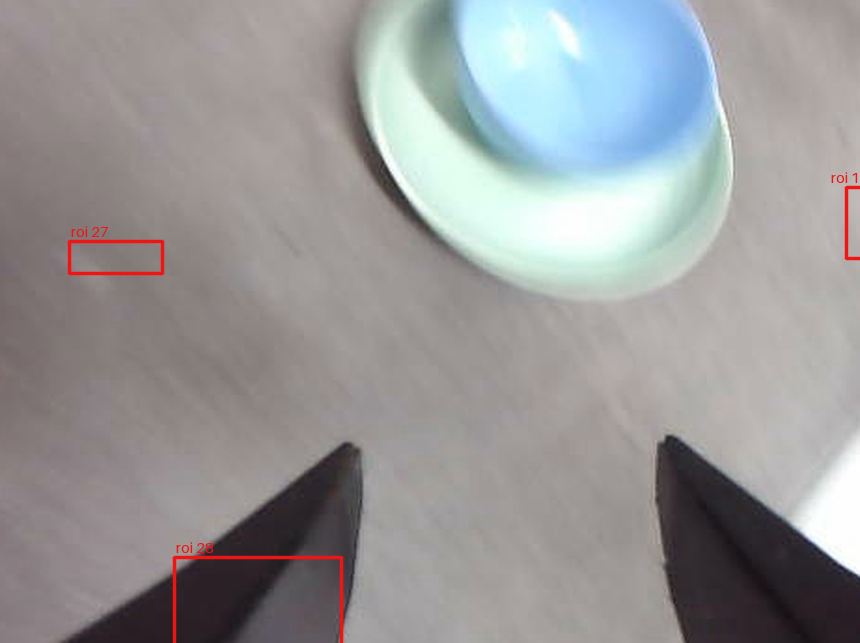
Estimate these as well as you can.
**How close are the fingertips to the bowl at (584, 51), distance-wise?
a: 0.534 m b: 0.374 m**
b

